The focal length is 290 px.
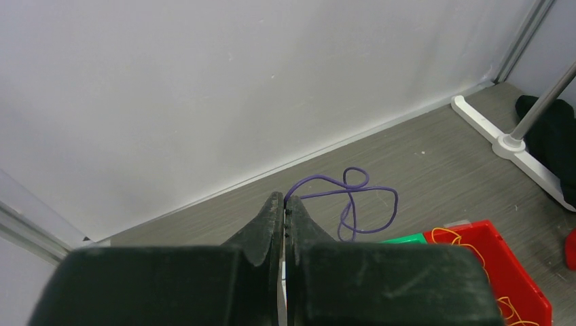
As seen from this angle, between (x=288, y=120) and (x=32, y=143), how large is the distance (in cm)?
42.3

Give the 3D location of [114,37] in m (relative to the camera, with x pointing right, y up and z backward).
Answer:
(-0.222, 0.164, -0.373)

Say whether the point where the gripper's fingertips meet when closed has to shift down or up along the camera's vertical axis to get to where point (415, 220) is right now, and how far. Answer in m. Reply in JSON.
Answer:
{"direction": "down", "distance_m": 0.093}

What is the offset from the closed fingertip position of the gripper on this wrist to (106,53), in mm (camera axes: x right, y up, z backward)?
(-236, 164, -234)

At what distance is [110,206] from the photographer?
56.4 centimetres

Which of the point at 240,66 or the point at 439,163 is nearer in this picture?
the point at 240,66

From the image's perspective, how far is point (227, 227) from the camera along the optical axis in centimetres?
60.2

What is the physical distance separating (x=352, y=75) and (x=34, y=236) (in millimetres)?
662

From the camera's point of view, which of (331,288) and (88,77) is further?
(88,77)

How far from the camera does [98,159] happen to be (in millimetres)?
484

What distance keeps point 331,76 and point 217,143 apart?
0.260m

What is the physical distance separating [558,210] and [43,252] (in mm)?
988

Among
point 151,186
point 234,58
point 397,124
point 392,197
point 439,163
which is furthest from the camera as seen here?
point 397,124

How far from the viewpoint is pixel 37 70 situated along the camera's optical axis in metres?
0.362

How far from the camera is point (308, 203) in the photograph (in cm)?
62.5

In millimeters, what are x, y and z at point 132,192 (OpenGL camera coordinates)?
(-301, -53, -564)

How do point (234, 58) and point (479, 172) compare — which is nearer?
point (234, 58)

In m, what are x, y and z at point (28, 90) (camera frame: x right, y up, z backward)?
(-0.333, 0.095, -0.372)

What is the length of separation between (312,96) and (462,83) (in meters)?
0.490

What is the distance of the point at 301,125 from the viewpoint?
642mm

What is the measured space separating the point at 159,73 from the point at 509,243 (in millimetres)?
674

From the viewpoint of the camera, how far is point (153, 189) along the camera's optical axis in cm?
58.4

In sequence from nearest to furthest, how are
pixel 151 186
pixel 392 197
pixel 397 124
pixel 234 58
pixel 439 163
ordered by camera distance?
pixel 234 58 → pixel 151 186 → pixel 392 197 → pixel 439 163 → pixel 397 124

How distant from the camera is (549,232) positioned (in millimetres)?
551

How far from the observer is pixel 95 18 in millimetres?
351

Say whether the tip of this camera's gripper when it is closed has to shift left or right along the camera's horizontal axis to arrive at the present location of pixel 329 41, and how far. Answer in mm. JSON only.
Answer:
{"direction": "right", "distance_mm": 78}

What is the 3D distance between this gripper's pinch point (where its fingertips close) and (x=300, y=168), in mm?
537
